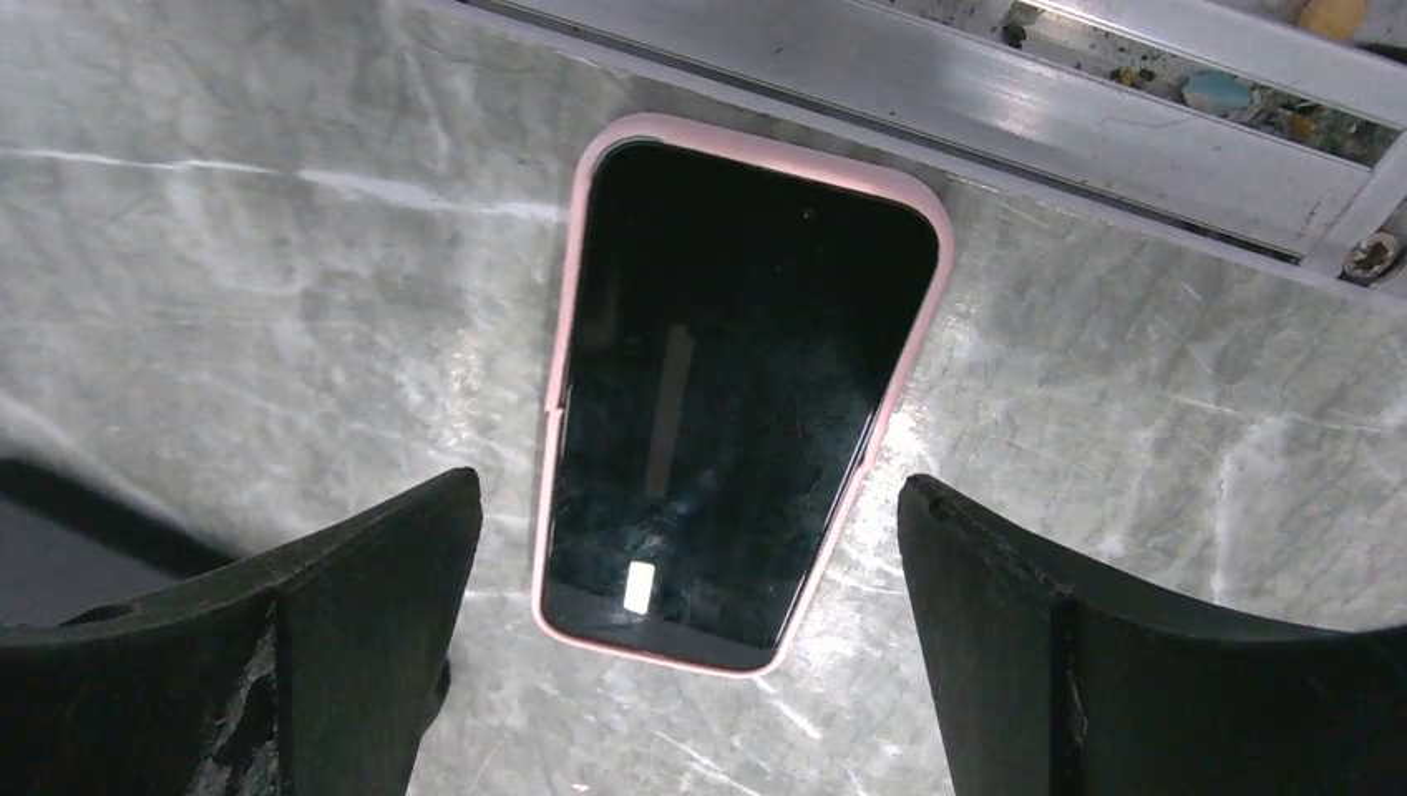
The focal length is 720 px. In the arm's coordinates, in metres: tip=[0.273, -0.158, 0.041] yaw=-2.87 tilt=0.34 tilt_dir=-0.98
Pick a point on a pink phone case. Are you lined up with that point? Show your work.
Pink phone case: at (729, 383)
Spot straight below the gripper: (705, 415)
Offset right in the image: about 0.006 m
Offset up in the image: about 0.009 m
Image right, in the arm's axes = (cos(yaw), sin(yaw)) = (cos(-2.87), sin(-2.87)) = (-0.963, -0.268)
Image up, in the arm's axes = (-sin(yaw), cos(yaw)) = (0.268, -0.963)
Move = offset right * image right + offset up * image up = 0.006 * (-0.963, -0.268) + 0.009 * (0.268, -0.963) = (-0.003, -0.010) m
New position = tip + move = (0.273, -0.158) + (-0.003, -0.010) = (0.270, -0.168) m
Length of the move = sqrt((-0.003)^2 + (-0.010)^2) = 0.010 m
Lined up (within 0.02 m)? 0.010 < 0.02, so yes
